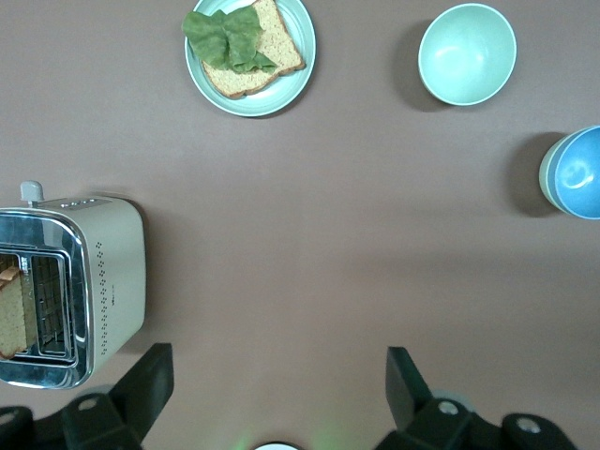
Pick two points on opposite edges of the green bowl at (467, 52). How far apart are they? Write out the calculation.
Actual size ≈ 13.3 cm
Opposite edges: (418, 54), (516, 54)
Size in pixels = 516 − 418 = 98 px
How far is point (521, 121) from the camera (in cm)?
57.2
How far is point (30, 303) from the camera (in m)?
0.48
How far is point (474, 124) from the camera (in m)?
0.58
